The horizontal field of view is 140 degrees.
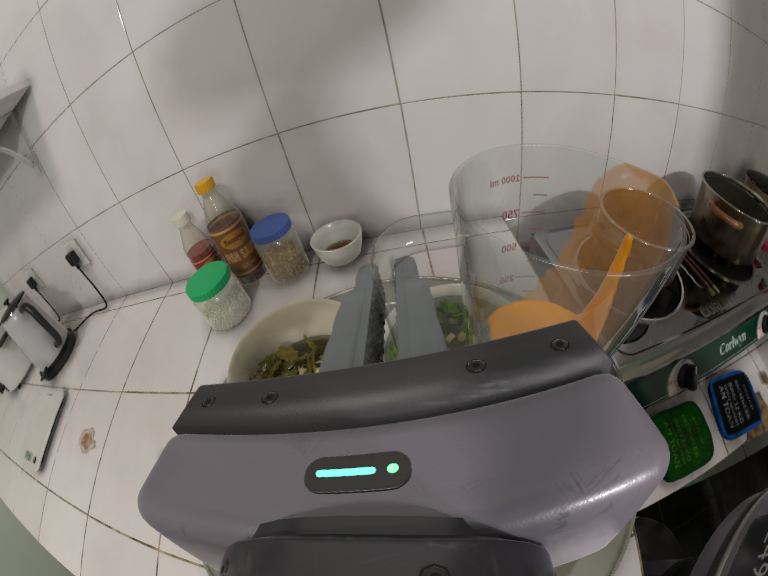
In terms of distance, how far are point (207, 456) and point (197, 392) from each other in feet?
0.10

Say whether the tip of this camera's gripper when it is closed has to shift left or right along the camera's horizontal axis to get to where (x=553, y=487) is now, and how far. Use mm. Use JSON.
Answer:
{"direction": "right", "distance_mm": 22}

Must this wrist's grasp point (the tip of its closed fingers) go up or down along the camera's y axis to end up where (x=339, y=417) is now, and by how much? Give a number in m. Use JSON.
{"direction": "down", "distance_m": 0.032}

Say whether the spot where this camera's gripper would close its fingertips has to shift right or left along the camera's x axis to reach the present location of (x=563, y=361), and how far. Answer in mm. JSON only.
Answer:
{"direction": "right", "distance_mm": 35}

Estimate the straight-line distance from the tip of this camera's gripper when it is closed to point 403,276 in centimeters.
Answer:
3.5

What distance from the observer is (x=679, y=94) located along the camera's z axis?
350 millimetres

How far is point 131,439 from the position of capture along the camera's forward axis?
0.36 metres

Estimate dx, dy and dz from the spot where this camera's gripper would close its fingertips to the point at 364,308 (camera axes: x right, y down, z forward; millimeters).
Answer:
(-12, 14, -54)

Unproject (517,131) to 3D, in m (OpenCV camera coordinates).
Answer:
(0.226, -0.265, 0.455)

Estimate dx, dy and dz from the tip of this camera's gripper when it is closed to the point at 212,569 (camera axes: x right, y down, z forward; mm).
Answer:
(-190, 311, 22)

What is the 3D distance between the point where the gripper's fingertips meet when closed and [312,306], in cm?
23.2

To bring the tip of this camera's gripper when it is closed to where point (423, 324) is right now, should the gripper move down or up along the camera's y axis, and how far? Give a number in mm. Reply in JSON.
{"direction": "down", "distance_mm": 18}

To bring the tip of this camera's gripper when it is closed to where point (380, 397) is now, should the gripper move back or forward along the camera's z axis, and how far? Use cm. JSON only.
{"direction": "back", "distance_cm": 12.1}

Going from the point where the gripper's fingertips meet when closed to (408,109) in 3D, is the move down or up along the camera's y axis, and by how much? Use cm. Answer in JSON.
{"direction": "up", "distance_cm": 27.1}

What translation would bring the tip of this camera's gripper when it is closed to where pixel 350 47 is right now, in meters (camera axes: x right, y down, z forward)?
(-0.052, -0.340, 0.174)

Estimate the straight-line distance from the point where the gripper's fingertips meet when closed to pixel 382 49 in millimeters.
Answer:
383

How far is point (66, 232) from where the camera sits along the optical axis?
50.8cm

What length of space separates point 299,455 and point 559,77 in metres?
0.58

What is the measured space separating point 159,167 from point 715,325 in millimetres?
1013

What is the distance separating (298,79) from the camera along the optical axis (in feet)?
1.27
